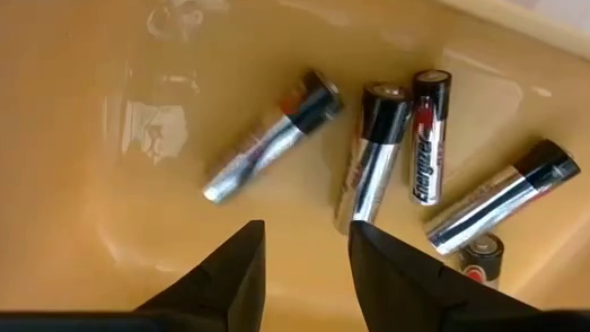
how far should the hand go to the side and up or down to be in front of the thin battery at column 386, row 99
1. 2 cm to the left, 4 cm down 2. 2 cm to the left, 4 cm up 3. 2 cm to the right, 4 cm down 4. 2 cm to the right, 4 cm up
4
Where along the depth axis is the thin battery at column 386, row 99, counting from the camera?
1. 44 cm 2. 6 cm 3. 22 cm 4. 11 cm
4
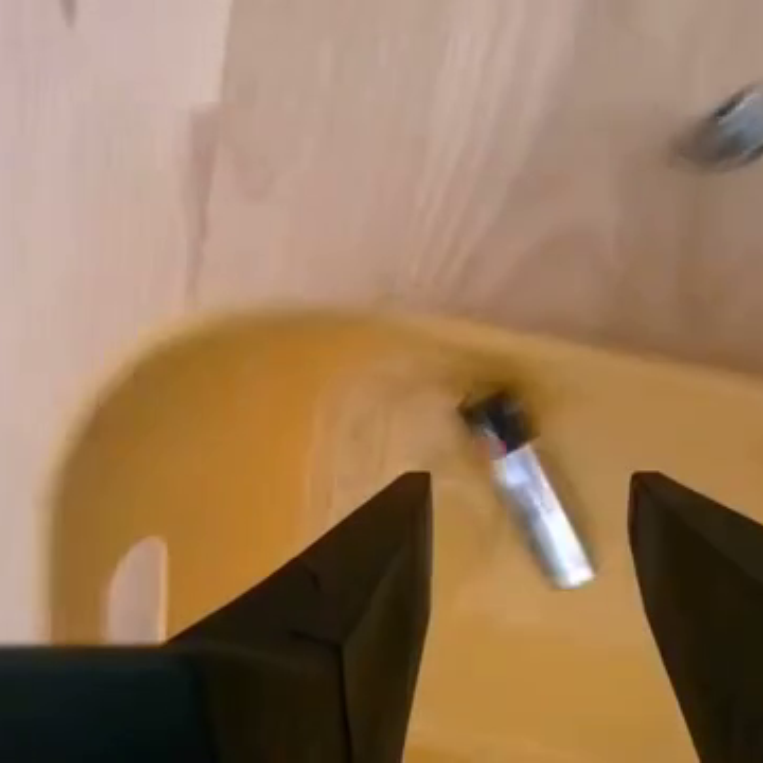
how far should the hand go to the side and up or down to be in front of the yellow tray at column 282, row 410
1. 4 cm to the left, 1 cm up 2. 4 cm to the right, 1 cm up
1
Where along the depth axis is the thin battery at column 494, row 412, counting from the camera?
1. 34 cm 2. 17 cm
2
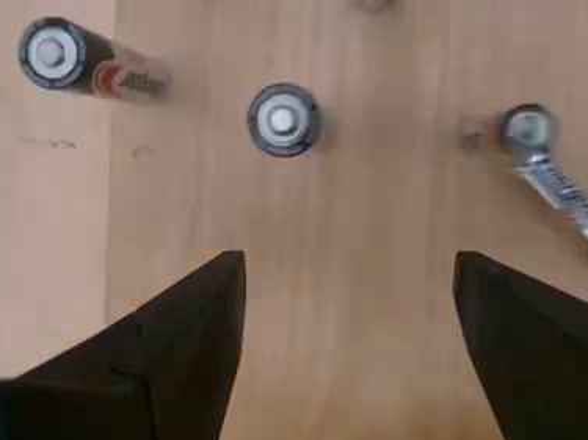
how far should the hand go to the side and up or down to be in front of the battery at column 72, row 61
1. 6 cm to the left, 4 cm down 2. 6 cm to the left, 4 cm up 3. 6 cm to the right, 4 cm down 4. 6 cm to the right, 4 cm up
2
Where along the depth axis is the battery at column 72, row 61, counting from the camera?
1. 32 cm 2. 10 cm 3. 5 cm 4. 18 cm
2
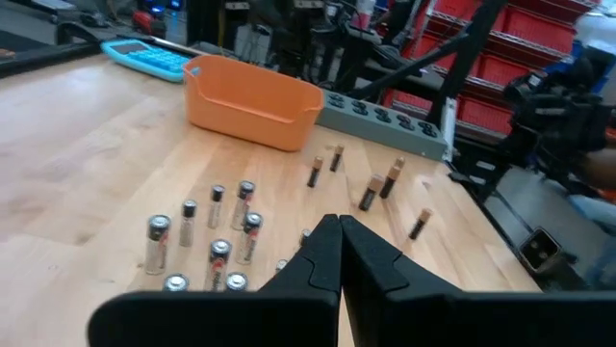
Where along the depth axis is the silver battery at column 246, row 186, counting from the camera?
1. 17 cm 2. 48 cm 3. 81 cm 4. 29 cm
4
